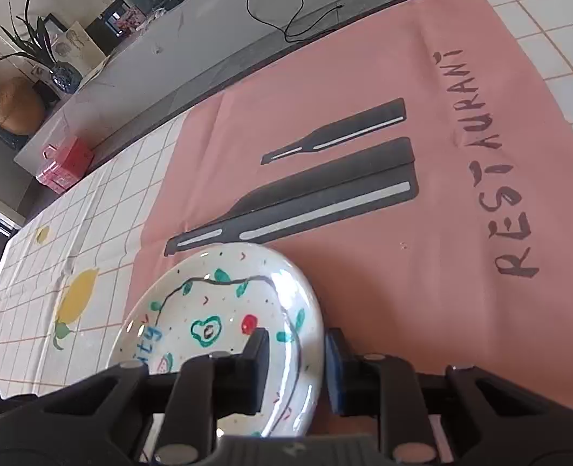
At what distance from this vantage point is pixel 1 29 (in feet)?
5.089

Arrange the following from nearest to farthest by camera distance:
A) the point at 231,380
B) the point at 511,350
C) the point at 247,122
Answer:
the point at 231,380 < the point at 511,350 < the point at 247,122

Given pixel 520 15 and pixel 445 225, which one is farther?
pixel 520 15

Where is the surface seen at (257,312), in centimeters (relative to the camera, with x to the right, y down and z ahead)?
(-1.4, 3.7, 18.8)

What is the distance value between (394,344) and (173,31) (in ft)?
5.342

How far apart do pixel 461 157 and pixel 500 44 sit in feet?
0.311

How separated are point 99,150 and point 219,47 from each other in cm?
84.9

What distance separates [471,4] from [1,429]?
0.334m

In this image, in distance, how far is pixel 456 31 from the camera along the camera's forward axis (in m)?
0.234

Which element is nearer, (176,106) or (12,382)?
(12,382)

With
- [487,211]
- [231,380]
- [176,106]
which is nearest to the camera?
[231,380]

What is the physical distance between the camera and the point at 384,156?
0.208 metres

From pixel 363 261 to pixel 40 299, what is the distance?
370 millimetres

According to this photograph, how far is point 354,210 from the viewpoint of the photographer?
0.201 m

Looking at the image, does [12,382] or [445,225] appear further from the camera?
[12,382]

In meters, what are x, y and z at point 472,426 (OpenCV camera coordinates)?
(0.033, 0.034, 0.060)

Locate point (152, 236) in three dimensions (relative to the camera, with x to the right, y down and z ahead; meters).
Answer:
(-0.103, 0.002, 0.300)

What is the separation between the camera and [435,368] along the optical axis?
0.139m

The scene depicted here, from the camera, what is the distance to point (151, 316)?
0.226 meters

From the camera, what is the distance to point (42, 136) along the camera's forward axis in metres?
1.913

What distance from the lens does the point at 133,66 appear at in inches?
62.38

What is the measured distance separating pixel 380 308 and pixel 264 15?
149.0 centimetres

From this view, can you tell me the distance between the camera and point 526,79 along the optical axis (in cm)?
18.1
